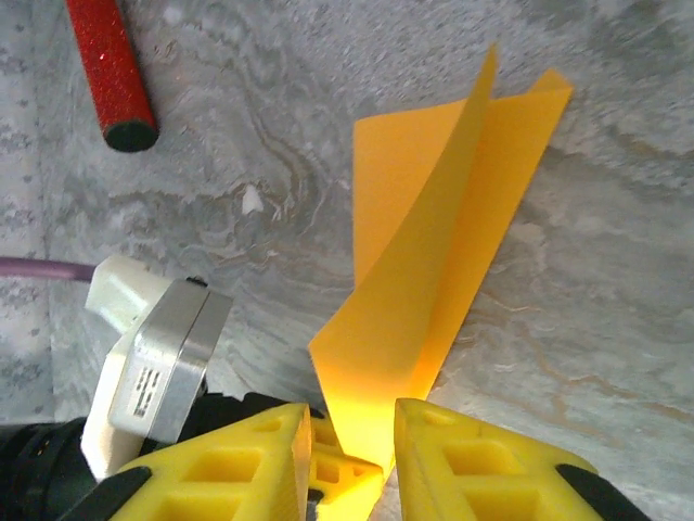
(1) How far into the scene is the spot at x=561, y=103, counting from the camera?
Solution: 0.136 m
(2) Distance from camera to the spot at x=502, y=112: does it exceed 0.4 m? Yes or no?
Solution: No
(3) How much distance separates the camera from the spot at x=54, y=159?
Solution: 0.568 m
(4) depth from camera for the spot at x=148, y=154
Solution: 0.357 m
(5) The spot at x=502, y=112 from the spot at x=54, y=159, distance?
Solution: 0.623 m
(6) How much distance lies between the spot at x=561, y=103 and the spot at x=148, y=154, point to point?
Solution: 0.328 m
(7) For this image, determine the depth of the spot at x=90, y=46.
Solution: 0.334 m
